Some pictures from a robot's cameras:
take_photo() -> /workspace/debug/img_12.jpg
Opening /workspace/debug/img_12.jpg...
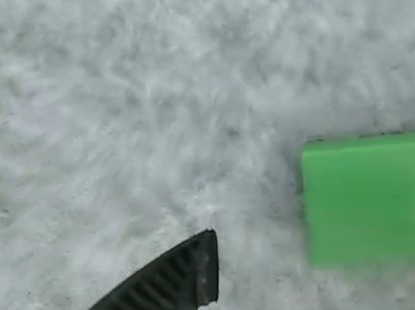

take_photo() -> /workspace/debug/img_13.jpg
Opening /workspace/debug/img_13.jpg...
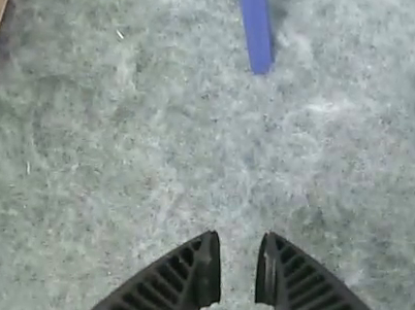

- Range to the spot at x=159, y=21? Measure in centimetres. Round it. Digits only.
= 18
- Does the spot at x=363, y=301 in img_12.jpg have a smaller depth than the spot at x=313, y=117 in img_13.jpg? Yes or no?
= yes
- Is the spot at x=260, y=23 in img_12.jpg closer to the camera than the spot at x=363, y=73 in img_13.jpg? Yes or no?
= yes
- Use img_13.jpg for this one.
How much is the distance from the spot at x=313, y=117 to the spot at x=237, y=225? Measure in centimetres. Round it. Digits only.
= 5
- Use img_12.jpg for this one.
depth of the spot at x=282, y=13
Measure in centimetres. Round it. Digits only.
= 12
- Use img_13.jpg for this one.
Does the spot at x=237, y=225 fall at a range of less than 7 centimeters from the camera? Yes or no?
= no
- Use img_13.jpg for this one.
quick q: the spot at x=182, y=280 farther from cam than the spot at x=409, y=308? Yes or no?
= no
